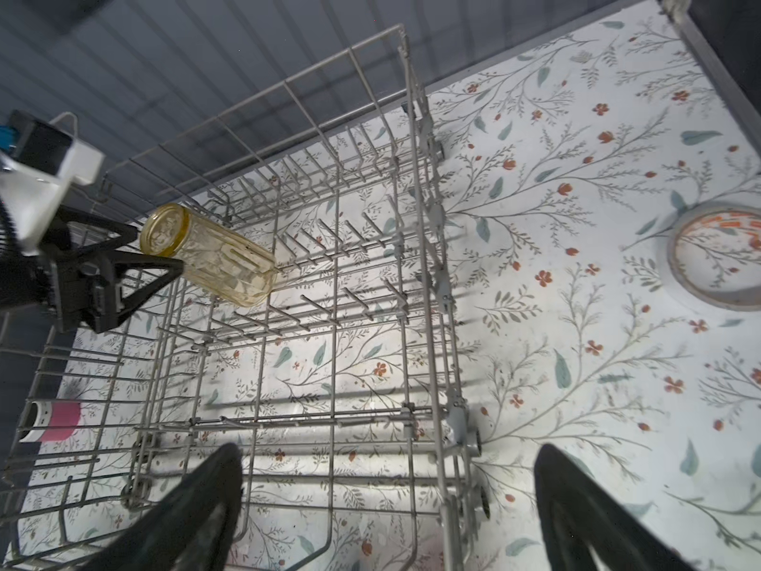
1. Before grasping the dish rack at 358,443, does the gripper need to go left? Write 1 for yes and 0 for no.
1
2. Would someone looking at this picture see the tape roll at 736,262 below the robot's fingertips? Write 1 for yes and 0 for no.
0
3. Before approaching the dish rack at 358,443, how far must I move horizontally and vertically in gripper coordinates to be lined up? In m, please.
left 0.031, down 0.237
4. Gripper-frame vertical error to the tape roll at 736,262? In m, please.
down 0.029
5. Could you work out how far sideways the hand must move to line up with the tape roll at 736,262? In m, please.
right 0.314
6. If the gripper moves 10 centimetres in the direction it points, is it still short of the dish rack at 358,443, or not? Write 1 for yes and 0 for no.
1
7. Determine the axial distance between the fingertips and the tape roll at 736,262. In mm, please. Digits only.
195
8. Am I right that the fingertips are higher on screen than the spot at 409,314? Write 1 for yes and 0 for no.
0
